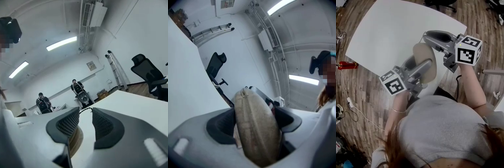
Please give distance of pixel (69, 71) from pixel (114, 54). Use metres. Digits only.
2.27
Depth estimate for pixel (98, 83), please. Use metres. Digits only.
2.90
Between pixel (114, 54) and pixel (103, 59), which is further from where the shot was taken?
pixel (103, 59)
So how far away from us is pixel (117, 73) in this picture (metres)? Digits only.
2.17
